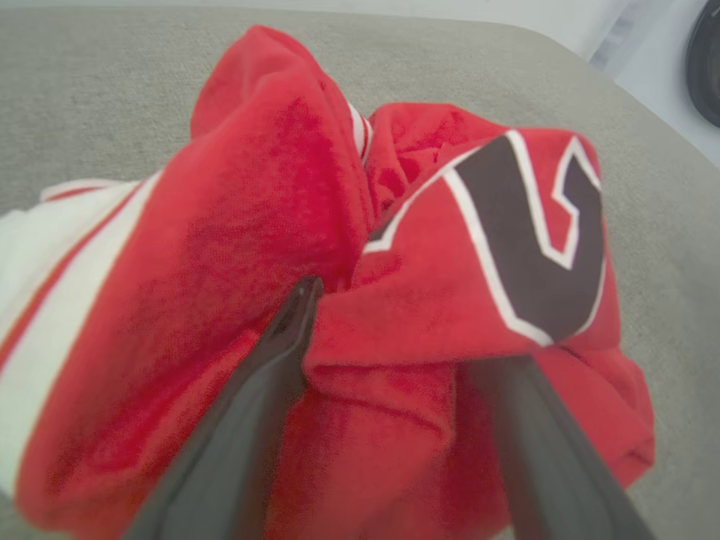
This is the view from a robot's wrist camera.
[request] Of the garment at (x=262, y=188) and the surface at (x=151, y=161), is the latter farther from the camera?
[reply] Yes.
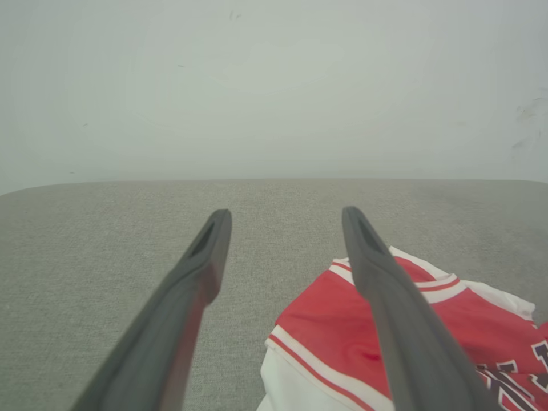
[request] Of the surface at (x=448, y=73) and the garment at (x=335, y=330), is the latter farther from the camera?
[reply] No.
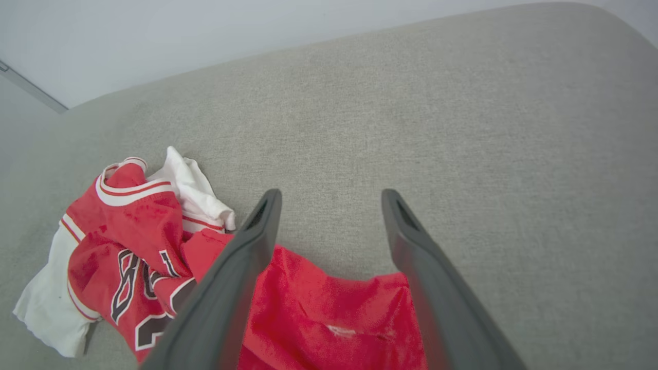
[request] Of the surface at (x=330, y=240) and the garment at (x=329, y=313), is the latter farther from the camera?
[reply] No.
